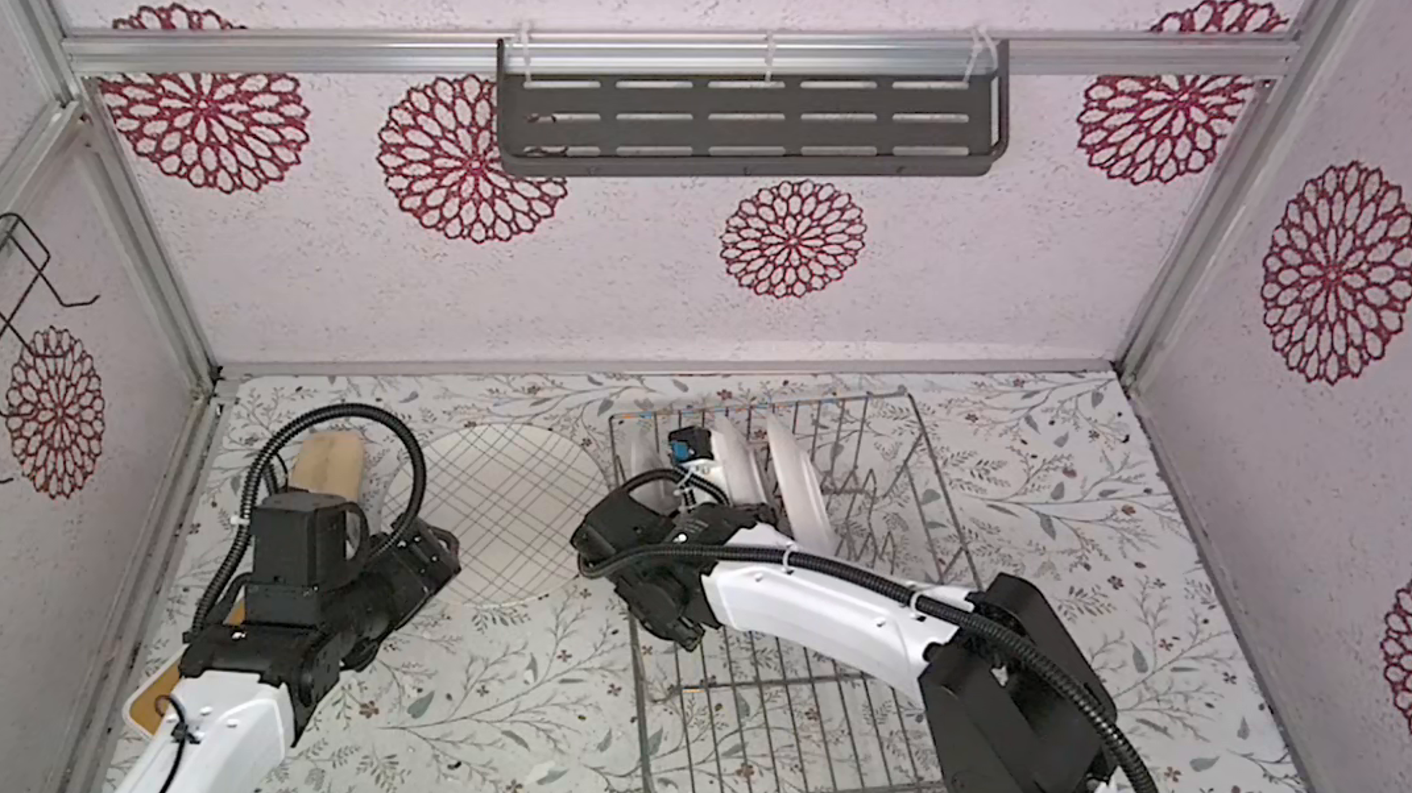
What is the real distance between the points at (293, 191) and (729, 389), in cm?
55.3
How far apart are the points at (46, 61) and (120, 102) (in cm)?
7.8
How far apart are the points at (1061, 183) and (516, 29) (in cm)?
61.7
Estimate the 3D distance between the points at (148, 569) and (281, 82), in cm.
54.6
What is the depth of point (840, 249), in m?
1.162
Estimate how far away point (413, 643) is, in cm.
100.2
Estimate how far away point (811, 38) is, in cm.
94.3
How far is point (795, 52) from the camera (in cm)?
93.8
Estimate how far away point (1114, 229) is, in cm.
113.5
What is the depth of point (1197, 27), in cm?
95.1
